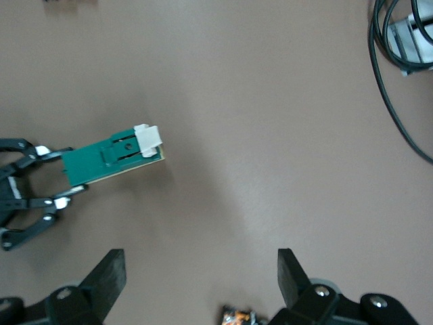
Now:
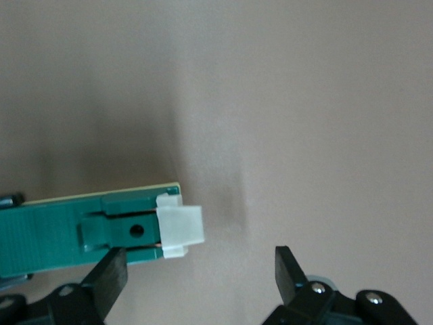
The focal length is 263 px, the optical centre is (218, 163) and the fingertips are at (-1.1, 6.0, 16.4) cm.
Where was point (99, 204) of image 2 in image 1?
[110, 140]
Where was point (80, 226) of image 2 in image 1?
[102, 153]
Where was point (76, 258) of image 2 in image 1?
[103, 170]
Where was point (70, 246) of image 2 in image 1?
[100, 165]
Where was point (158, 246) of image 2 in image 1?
[141, 153]
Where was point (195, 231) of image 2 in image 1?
[155, 138]
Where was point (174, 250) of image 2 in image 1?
[147, 151]
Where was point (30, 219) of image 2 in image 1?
[79, 154]
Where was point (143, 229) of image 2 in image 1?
[131, 145]
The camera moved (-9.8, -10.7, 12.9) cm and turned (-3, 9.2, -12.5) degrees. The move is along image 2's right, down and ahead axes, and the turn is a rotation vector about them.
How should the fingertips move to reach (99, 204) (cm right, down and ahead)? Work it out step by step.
In image 1: (110, 140)
Lens distortion: small
With the camera's turn undone = (110, 140) rotated by (3, -9.2, 12.5) degrees = (66, 94)
Disparity in y = 94 − 204 = -110 px
Pixels from centre = 94 − 163 = -69 px
Depth = (focal length × move down − pixels from centre × move ahead) ÷ disparity = (263 × (-10.7) − (-69) × 12.9) ÷ (-110) = (-2814.1 − (-890.1)) ÷ (-110) = -1924 ÷ (-110) = 17.5 cm
Right of the camera = (x − centre x) × depth ÷ focal length = (99 − 218) × 17.5 ÷ 263 = -7.9 cm
Down from the camera = (y − centre y) × depth ÷ focal length = (204 − 163) × 17.5 ÷ 263 = 2.7 cm
From the fingertips = (right, down, depth) − fingertips = (-7.9, 2.7, 17.5) − (-1.1, 6.0, 16.4) = (-6.8, -3.3, 1.1) cm
Is that point where the fingertips would close? no
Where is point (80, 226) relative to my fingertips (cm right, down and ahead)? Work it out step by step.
In image 1: (102, 153)
Lens distortion: small
With the camera's turn undone = (102, 153) rotated by (3, -9.2, 12.5) degrees = (54, 106)
Disparity in y = 106 − 226 = -120 px
Pixels from centre = 106 − 163 = -57 px
Depth = (focal length × move down − pixels from centre × move ahead) ÷ disparity = (263 × (-10.7) − (-57) × 12.9) ÷ (-120) = (-2814.1 − (-735.3)) ÷ (-120) = -2078.8 ÷ (-120) = 17.3 cm
Right of the camera = (x − centre x) × depth ÷ focal length = (80 − 218) × 17.3 ÷ 263 = -9.1 cm
Down from the camera = (y − centre y) × depth ÷ focal length = (226 − 163) × 17.3 ÷ 263 = 4.1 cm
From the fingertips = (right, down, depth) − fingertips = (-9.1, 4.1, 17.3) − (-1.1, 6.0, 16.4) = (-8.0, -1.9, 0.9) cm
Is that point where the fingertips would close? no
